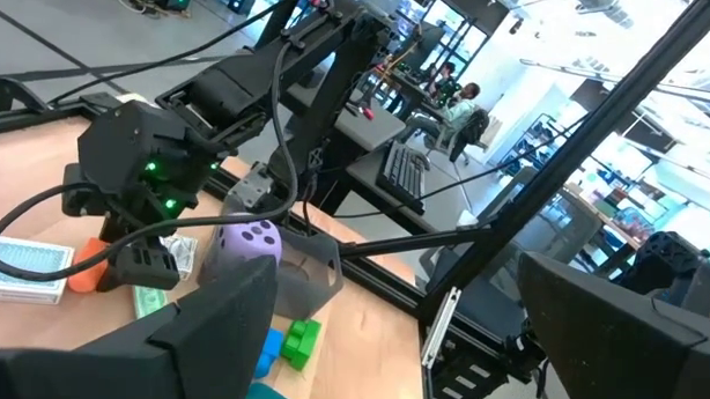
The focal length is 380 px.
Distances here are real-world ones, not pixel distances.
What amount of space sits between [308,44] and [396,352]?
1.604 feet

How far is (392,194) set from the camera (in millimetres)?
990

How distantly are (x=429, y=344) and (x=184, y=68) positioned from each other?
11.100 ft

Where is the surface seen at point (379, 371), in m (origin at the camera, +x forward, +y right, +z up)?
(0.565, 0.038, -0.261)

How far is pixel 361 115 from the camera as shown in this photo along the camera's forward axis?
119.0 centimetres

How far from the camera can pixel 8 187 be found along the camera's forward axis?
45.5 cm

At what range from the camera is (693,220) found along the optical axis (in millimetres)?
4156

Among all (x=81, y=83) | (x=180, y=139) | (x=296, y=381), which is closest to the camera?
(x=180, y=139)

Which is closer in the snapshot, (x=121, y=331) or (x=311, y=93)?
(x=121, y=331)

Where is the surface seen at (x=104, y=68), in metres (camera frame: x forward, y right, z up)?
(2.488, -1.663, 0.869)

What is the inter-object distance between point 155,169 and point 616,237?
4.291 metres

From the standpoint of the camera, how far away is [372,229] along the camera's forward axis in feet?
3.224

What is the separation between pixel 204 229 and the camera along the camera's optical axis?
597mm

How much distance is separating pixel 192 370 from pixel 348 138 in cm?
95.4

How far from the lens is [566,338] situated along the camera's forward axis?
0.084 metres

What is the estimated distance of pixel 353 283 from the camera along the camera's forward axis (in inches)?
27.73

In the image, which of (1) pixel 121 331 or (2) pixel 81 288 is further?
(2) pixel 81 288

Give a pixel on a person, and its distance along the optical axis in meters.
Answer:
(459, 106), 3.896 meters
